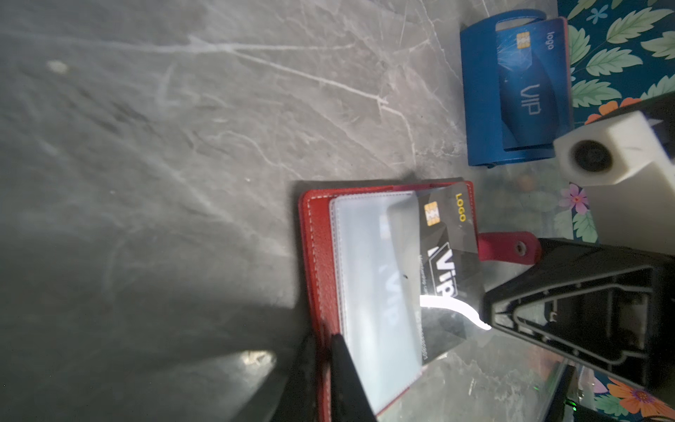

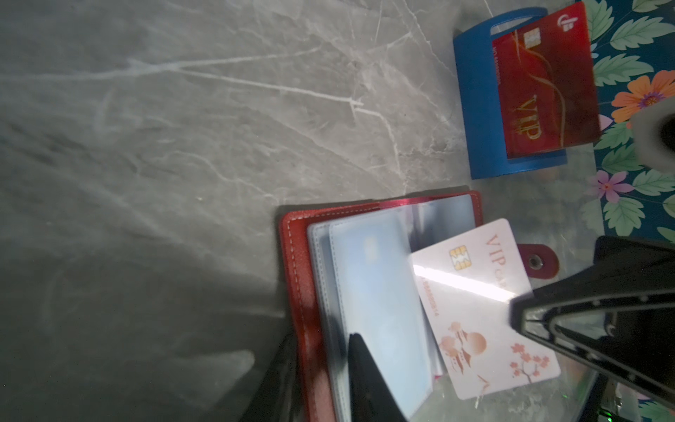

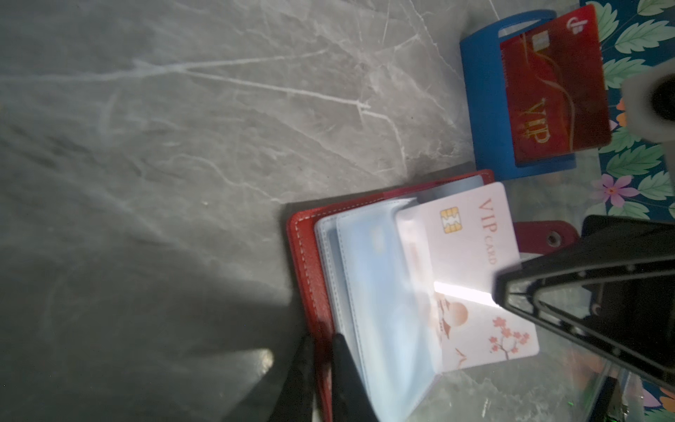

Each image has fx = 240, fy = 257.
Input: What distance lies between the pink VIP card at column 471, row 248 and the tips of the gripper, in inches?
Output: 3.3 inches
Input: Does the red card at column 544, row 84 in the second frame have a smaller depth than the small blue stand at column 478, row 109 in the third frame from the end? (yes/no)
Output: yes
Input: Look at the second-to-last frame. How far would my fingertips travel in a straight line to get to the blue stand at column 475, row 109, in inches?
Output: 7.5 inches
